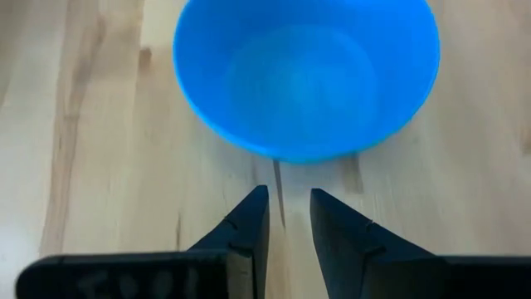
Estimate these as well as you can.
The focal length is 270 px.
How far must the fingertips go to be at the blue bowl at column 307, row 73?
8.5 cm.
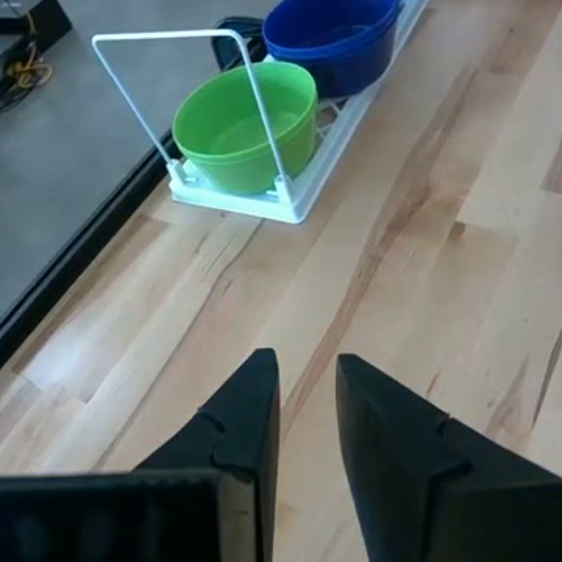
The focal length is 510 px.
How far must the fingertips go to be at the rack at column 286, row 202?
29.7 cm.
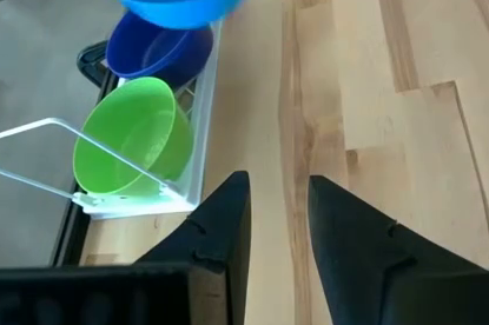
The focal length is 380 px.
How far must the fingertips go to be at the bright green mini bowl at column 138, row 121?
32.1 cm.
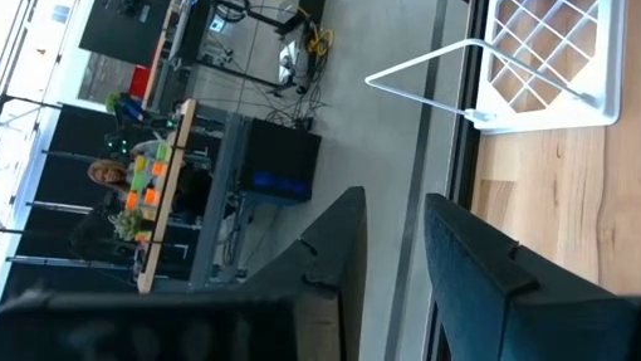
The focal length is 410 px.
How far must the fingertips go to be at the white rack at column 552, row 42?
32.0 cm.
